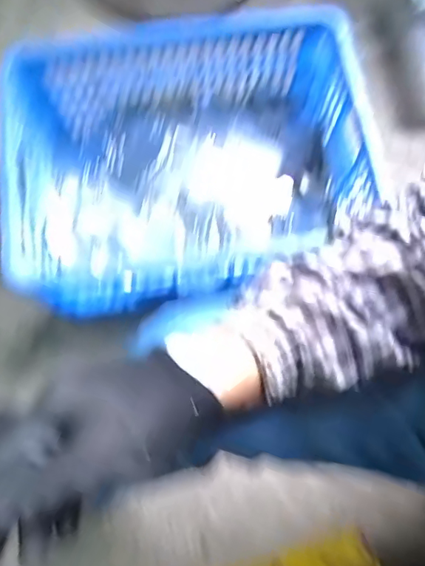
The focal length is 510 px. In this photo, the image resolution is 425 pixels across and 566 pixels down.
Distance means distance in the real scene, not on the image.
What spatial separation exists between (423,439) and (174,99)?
24.08 inches

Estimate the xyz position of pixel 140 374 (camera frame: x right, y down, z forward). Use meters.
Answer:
(-0.042, 0.053, 0.298)

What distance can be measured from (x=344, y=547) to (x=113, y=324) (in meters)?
0.45

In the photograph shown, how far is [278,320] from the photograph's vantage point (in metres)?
0.32

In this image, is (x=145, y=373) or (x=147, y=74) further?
(x=147, y=74)

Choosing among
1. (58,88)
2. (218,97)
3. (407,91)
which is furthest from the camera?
(407,91)

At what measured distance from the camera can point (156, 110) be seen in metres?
0.80

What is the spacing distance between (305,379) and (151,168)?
0.57 metres

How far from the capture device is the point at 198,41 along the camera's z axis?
713 mm

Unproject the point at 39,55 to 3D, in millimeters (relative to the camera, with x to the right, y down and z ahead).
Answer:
(-232, -306, 662)

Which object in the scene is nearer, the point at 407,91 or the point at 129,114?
the point at 129,114

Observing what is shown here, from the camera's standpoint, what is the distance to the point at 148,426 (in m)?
0.29

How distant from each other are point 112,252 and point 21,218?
150mm

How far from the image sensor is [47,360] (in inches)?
31.48

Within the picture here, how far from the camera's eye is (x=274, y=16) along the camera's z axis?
0.68 metres

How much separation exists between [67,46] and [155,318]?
403mm

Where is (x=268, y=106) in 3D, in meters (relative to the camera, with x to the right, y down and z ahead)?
(0.095, -0.299, 0.847)

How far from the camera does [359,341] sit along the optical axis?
336mm

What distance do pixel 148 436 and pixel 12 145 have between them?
1.709ft

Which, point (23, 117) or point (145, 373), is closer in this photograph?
point (145, 373)

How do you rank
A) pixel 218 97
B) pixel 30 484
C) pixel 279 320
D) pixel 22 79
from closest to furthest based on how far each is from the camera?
pixel 30 484 < pixel 279 320 < pixel 22 79 < pixel 218 97

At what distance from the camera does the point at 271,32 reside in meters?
0.72

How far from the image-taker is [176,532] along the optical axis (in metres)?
0.79
